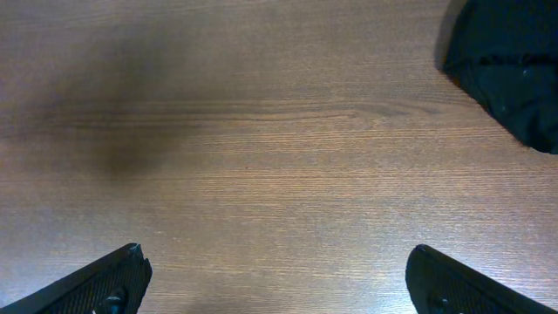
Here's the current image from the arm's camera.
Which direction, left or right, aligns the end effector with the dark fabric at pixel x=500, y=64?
right
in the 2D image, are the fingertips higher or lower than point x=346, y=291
higher
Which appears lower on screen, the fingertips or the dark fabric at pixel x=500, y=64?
the fingertips
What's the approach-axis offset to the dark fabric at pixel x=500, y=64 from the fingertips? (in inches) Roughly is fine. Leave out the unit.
10
